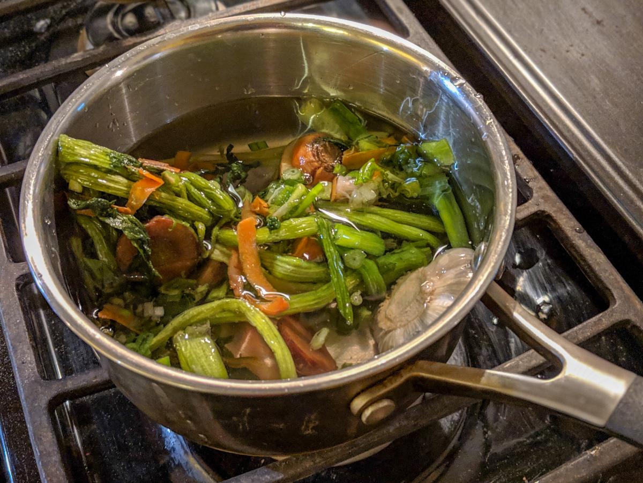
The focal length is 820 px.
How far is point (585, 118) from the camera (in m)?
0.416
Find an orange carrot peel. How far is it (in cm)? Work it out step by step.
Pixel: (120, 316)
Edge pixels: (102, 308), (140, 329)
Size in pixels = sqrt((140 - 102)^2 + (329 - 308)^2) = 43 px
Real size: about 1.9 cm
Distance = focal length * real size / size in pixels = 820 * 1.9 / 43 = 36.2 cm
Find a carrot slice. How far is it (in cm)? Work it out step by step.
Pixel: (253, 258)
Edge pixels: (241, 220), (264, 298)
Size in pixels = sqrt((264 - 241)^2 + (298 - 220)^2) = 81 px
Real size: about 3.7 cm
Distance = focal length * real size / size in pixels = 820 * 3.7 / 81 = 37.5 cm
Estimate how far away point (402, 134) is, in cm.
41.7
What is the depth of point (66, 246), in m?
0.355
